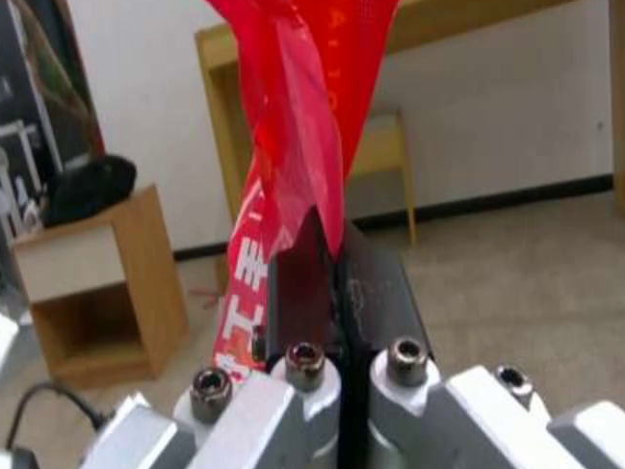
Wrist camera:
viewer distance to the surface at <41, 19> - 2.7 m.
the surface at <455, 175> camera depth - 2.0 m.
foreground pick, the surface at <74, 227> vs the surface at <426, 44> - The surface at <74, 227>.
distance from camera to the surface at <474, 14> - 1.7 m.
